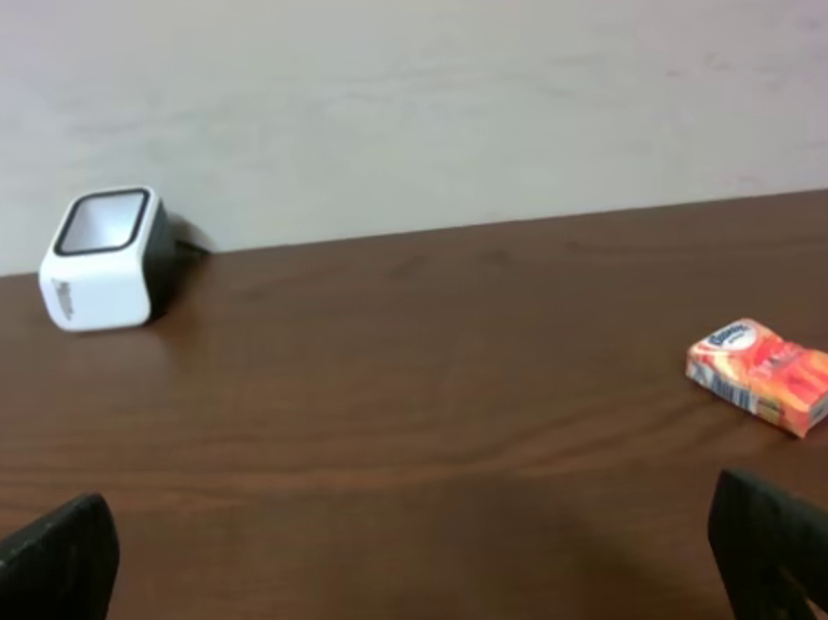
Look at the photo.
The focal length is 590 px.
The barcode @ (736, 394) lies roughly 32.4 cm from the fingertips.
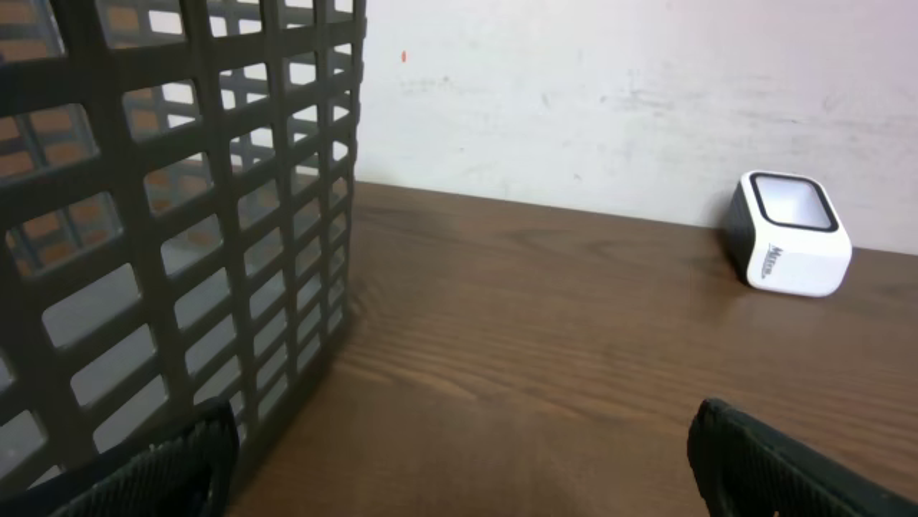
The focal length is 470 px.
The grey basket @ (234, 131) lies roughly 12.5 cm from the fingertips.
